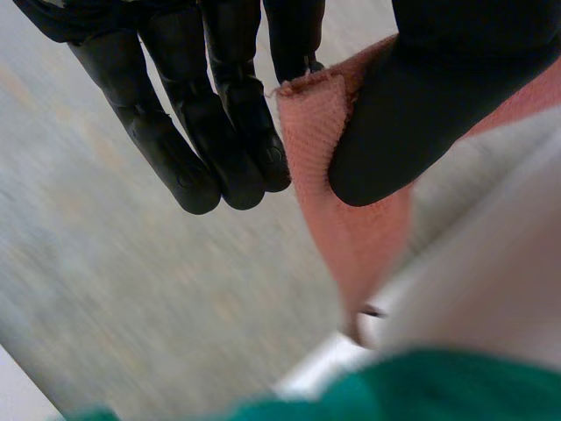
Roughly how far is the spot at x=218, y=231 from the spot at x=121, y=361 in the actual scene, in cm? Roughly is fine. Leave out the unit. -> 23
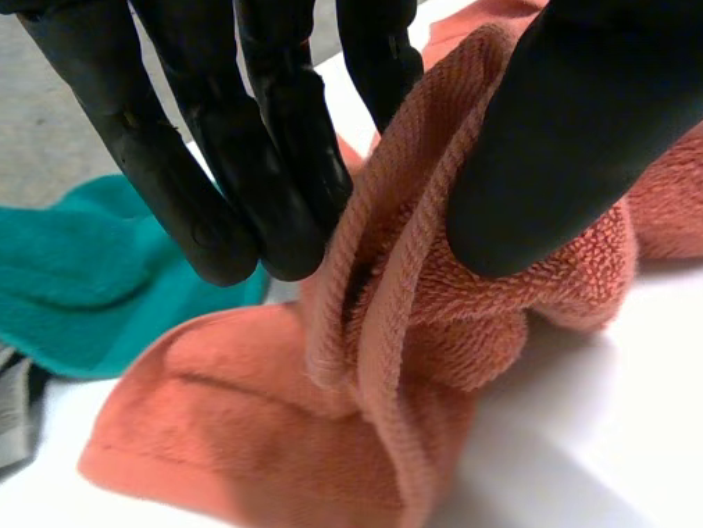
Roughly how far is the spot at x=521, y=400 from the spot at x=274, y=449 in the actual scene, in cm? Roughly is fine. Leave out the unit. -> 9
